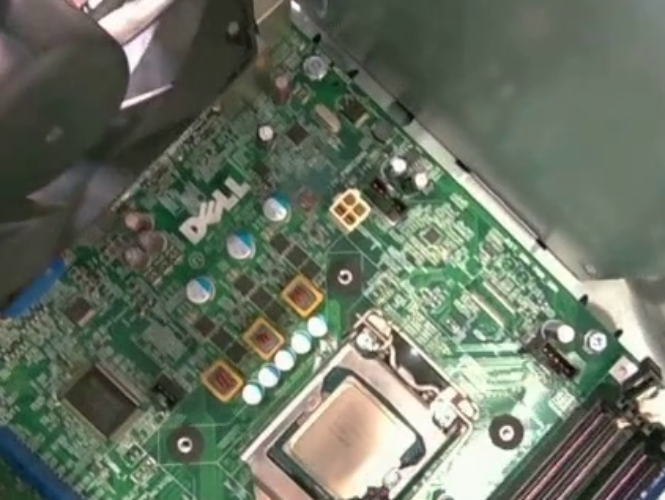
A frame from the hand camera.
How far from point 464,46 is the socket at 268,475?
A) 14.1 cm B) 8.7 cm C) 5.3 cm
Answer: A) 14.1 cm
Camera distance of point 330,111?
A) 46.3 cm B) 220.1 cm C) 21.3 cm D) 101.0 cm
Answer: C) 21.3 cm
depth of the socket at 268,475 relative to point 464,46, how much more
A) 3.5 cm B) 1.7 cm
Answer: A) 3.5 cm
Depth of point 367,491 from the viewer?
A) 40.0 cm B) 19.7 cm
Answer: B) 19.7 cm
